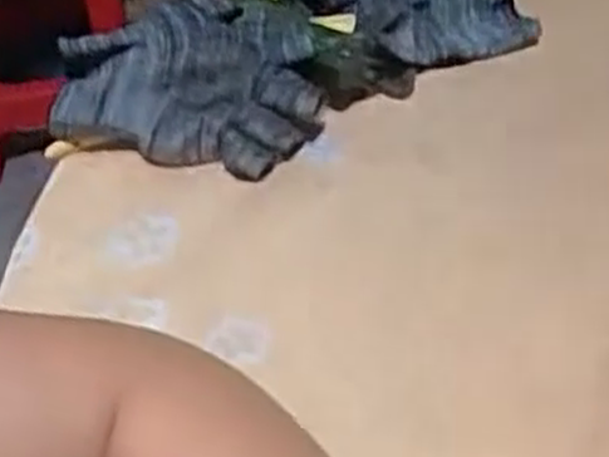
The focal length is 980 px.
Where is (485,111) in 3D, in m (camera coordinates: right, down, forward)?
(0.103, -0.067, 0.572)

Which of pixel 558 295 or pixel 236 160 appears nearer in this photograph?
pixel 558 295

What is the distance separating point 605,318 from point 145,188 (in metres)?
0.234

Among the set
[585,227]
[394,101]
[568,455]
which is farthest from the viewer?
[394,101]

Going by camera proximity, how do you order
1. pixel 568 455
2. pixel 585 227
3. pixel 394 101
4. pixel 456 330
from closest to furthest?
1. pixel 568 455
2. pixel 456 330
3. pixel 585 227
4. pixel 394 101

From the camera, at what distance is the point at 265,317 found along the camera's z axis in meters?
0.448

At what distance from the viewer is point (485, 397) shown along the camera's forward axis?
0.414m

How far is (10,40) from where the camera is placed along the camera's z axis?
4.993ft

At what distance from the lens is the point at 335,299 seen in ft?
1.485

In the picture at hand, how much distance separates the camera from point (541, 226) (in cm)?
49.4

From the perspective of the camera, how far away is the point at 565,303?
45.5 cm

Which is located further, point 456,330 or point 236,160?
point 236,160

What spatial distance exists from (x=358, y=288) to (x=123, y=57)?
17.3cm

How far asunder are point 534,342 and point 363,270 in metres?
0.083

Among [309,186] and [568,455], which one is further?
[309,186]

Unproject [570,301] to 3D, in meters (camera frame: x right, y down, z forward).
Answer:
(0.120, 0.033, 0.456)

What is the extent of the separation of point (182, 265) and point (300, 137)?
3.83 inches

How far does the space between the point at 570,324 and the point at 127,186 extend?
22.9 centimetres

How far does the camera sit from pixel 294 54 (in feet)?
1.706

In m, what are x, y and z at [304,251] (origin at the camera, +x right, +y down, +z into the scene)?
(0.000, 0.011, 0.476)

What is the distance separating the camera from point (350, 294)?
17.94 inches

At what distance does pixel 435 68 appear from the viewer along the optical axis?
0.584 metres

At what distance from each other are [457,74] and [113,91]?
209mm
